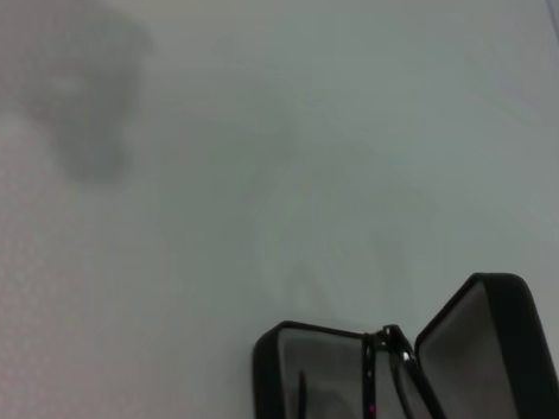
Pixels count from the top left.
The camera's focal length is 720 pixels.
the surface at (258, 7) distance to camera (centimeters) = 31.8
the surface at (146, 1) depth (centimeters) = 28.8
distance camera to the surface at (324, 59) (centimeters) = 32.8
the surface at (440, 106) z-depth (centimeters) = 37.2
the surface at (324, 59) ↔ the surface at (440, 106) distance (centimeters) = 7.8
